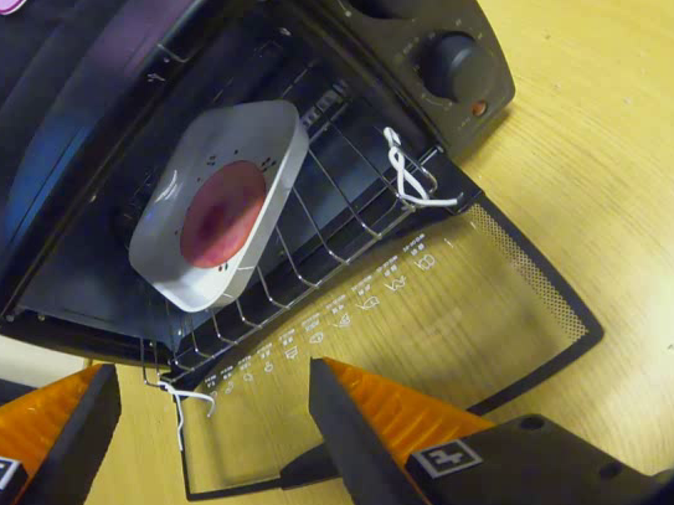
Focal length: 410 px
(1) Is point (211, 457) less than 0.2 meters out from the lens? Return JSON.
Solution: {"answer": false}
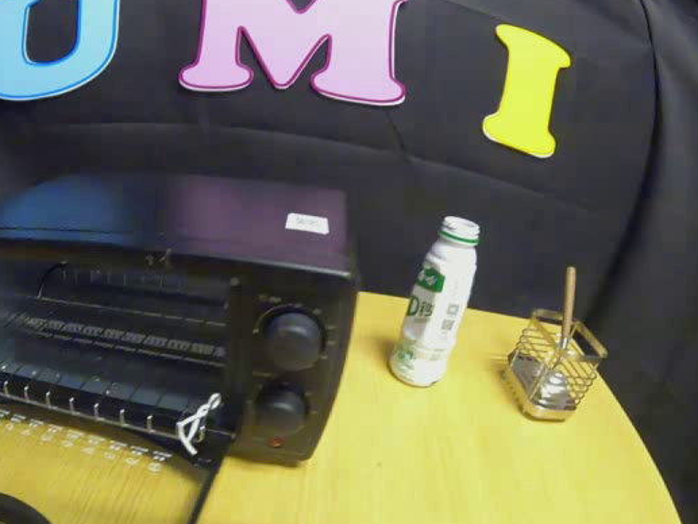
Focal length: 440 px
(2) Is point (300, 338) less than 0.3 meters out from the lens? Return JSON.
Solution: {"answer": true}
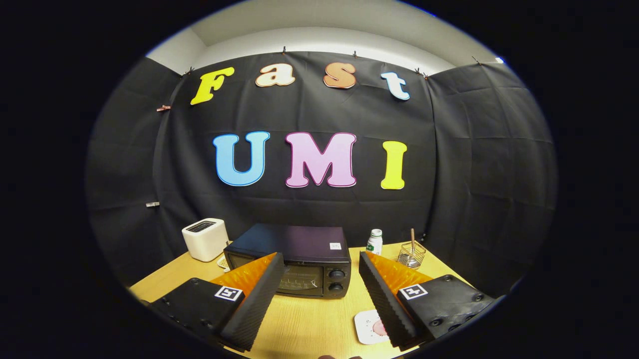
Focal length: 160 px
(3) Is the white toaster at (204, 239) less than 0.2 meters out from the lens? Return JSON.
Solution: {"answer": false}
